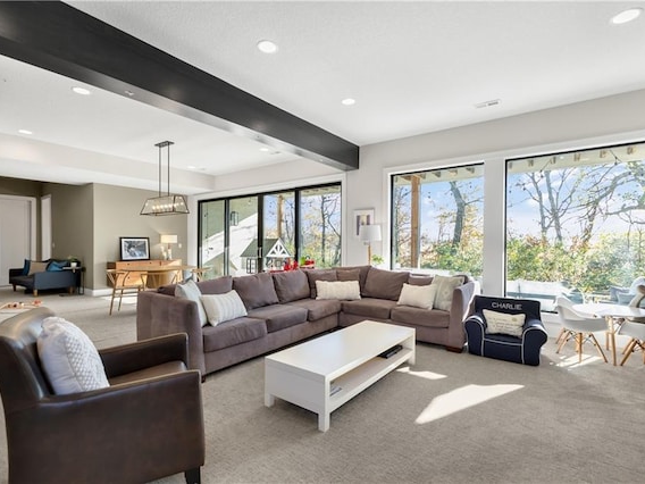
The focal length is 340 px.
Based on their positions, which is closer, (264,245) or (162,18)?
(162,18)

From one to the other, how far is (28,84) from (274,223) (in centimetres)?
470

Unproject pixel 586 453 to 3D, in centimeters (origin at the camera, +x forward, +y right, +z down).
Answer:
(198, 154, 124)

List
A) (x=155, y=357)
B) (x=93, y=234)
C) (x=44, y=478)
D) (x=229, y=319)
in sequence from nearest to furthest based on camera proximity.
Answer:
(x=44, y=478), (x=155, y=357), (x=229, y=319), (x=93, y=234)

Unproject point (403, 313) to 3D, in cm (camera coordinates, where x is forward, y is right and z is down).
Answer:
(411, 99, 86)

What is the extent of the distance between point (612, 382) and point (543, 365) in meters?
0.53

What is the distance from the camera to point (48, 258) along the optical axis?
30.3 ft

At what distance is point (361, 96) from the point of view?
3.99m

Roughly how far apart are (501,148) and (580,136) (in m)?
0.88

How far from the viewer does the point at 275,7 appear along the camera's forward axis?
245 cm

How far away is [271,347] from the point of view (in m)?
3.64

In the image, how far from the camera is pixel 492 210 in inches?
189

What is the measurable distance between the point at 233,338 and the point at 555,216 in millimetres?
4332

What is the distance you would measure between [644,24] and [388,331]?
3256mm

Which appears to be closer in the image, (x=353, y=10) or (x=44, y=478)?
(x=44, y=478)

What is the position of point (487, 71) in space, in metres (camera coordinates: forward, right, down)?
(3.37, 1.64, -1.70)

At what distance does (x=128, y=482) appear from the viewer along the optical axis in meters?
1.51

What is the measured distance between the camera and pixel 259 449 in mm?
2014

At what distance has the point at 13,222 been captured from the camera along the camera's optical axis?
30.2 feet

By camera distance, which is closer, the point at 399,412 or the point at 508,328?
the point at 399,412

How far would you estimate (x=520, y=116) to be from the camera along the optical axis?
4.58 m

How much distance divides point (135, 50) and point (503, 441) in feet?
12.9

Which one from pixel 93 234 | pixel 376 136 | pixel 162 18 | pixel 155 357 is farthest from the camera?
pixel 93 234
